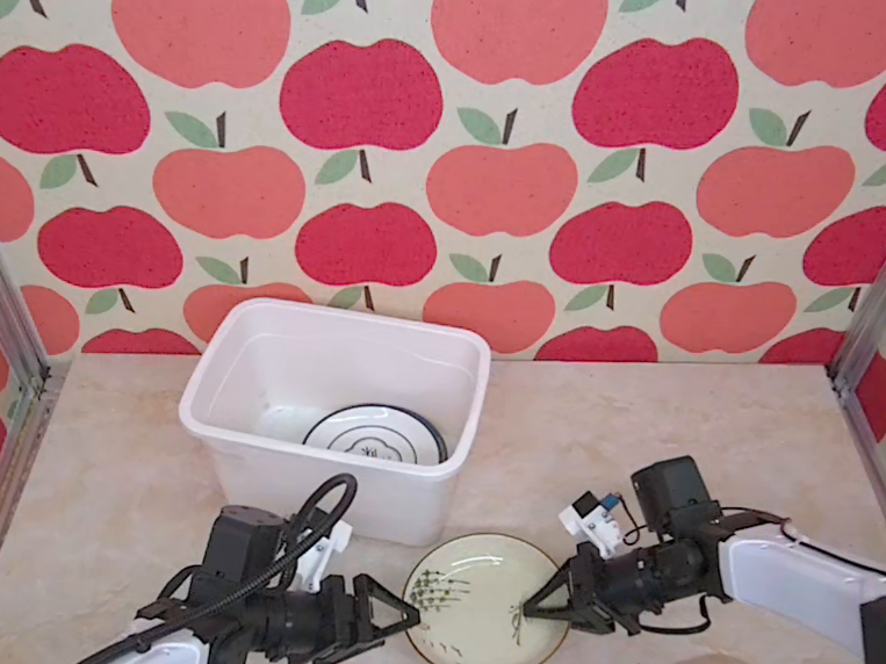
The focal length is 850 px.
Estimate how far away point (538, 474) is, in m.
1.115
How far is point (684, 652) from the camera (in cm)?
95.4
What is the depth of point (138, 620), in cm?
64.3
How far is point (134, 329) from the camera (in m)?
1.223
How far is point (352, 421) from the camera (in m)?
1.110
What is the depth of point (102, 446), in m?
1.155
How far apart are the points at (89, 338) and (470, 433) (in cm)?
62.5
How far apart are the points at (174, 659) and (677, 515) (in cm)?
45.9
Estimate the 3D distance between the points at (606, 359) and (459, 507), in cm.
33.4
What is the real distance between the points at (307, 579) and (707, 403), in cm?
67.8
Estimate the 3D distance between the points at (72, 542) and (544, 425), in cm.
63.3
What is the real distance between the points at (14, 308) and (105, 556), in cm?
40.1
